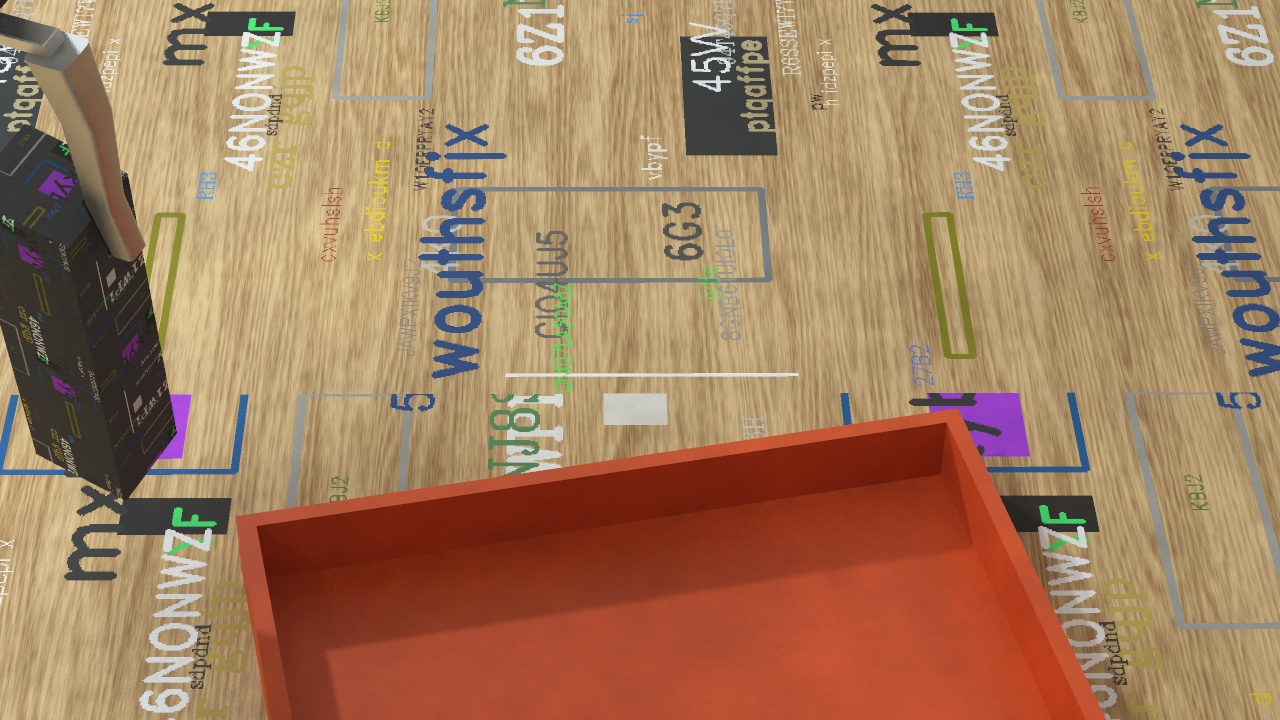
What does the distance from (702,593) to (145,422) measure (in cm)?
24.4

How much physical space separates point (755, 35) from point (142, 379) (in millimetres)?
521

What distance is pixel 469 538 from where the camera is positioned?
1.18m

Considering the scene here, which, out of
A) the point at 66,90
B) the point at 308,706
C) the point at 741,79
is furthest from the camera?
the point at 741,79

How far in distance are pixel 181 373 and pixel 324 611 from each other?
0.559 feet

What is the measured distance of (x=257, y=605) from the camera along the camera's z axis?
111.5 cm

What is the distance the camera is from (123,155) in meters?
1.39

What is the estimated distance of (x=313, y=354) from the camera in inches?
50.48

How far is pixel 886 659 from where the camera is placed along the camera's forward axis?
44.87 inches

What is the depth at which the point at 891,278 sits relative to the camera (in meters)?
1.33

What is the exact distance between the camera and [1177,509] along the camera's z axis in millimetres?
1213

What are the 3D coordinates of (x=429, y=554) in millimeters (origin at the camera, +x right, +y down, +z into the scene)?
(-89, 82, 1181)

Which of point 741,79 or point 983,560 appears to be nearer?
point 983,560

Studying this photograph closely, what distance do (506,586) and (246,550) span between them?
0.11 metres

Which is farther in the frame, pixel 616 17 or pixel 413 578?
pixel 616 17

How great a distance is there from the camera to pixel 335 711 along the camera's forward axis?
111.4cm

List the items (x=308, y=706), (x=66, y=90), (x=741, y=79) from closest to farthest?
(x=66, y=90) < (x=308, y=706) < (x=741, y=79)

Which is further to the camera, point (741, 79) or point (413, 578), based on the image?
point (741, 79)

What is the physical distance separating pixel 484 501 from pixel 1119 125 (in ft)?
1.44

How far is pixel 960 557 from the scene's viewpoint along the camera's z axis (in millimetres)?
1185

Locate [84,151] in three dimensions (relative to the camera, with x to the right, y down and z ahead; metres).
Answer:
(-0.183, -0.069, 0.919)

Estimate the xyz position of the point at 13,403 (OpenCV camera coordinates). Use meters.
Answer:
(-0.282, 0.020, 1.254)

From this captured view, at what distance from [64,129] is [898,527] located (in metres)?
0.44
